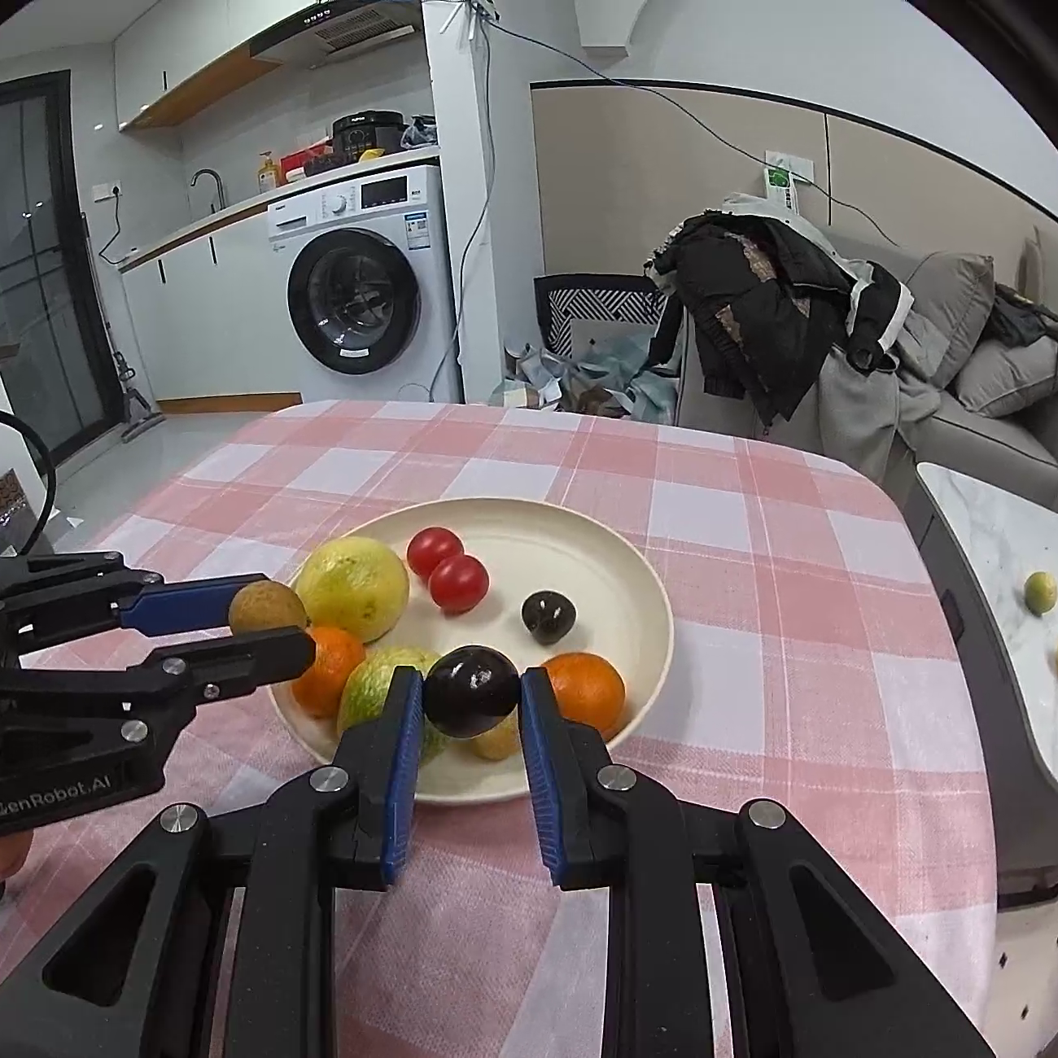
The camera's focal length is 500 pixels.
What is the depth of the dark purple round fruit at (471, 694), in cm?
13.1
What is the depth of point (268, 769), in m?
0.205
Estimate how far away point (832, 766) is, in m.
0.169
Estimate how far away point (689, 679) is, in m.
0.224
